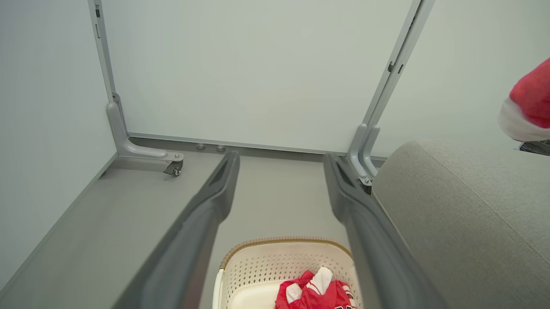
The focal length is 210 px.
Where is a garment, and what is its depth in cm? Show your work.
Position in the image: (310, 292)
Edges: (279, 288), (349, 288)
Apparent size = 349 - 279 = 70 px
Actual size ≈ 16.4 cm
Distance from the camera = focal length · actual size / apparent size = 210 · 16.4 / 70 = 49.2 cm
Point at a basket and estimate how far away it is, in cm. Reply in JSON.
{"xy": [264, 262], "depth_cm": 48.0}
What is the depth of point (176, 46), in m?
0.663
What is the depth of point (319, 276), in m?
0.491
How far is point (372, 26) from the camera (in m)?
0.702
